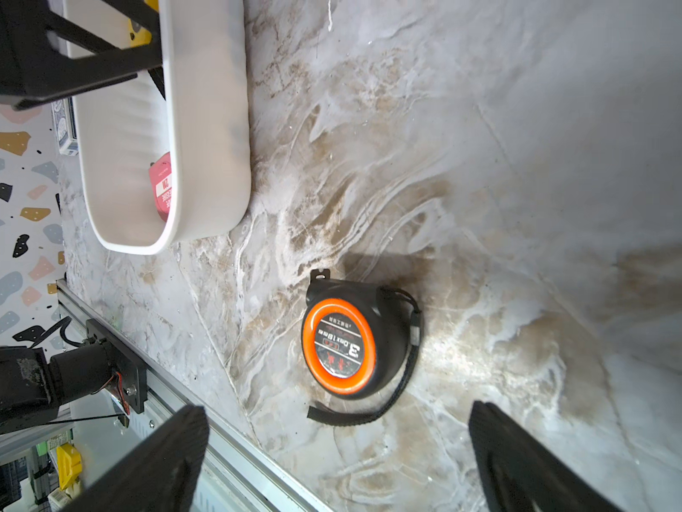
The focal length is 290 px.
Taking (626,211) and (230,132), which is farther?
(230,132)

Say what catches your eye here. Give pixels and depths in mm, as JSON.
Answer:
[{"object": "black-and-orange tape measure", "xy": [348, 346], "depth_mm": 141}]

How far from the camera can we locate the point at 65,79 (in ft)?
0.413

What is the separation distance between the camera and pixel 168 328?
0.329 meters

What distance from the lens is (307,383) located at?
21.1 centimetres

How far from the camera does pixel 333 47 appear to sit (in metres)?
0.170

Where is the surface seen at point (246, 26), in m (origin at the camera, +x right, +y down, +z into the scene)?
(-0.069, -0.156, 0.209)

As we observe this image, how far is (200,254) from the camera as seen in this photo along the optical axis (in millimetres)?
274

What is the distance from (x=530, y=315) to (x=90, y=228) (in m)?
0.579

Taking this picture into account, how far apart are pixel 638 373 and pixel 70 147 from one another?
625mm

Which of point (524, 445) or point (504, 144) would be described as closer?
point (524, 445)

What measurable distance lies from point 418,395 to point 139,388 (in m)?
0.379

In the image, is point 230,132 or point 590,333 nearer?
point 590,333

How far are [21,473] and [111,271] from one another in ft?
3.903

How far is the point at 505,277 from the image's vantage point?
0.431 feet

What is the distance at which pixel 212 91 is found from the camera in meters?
0.178

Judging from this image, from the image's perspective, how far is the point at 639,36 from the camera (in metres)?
0.100

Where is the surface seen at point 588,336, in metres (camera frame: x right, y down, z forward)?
(0.100, 0.030, 0.117)
